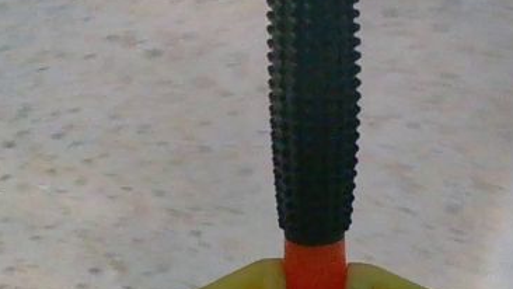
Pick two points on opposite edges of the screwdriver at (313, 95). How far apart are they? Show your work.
Physical span ≈ 1.2 cm
Edge pixels: (270, 96), (357, 94)
Span in the image = sqrt((357 - 270)^2 + (96 - 94)^2) = 87 px
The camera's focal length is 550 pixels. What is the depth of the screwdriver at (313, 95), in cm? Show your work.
Distance = focal length * physical span / span in the image = 550 * 1.2 / 87 = 7.6 cm
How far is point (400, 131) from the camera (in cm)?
21.5
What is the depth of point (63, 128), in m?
0.19
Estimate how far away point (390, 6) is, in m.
0.21
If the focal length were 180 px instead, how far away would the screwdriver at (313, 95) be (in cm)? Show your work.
Distance = focal length * physical span / span in the image = 180 * 1.2 / 87 = 2.5 cm
